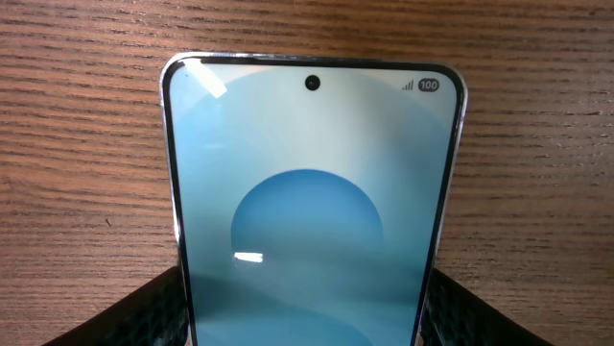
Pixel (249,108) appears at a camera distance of 0.068 metres.
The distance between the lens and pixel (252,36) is 0.075 metres.
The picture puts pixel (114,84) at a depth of 0.079 metres.
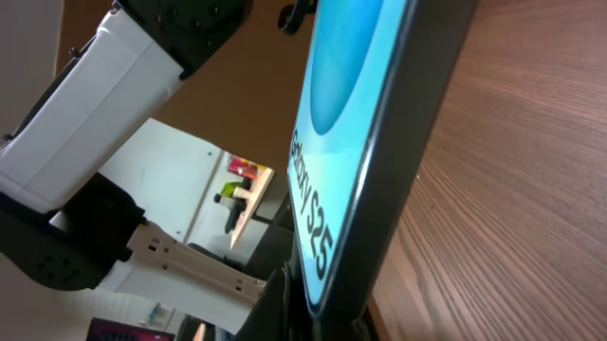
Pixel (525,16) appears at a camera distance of 0.403 metres.
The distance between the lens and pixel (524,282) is 0.285 metres.
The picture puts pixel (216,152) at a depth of 2.460 metres.
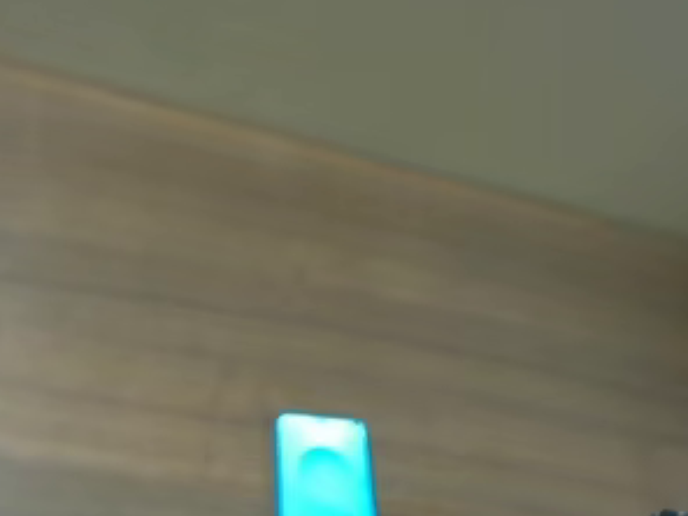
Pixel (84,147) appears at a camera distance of 0.654 metres.
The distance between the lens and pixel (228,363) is 0.564 metres.
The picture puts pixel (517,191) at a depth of 0.832 metres.
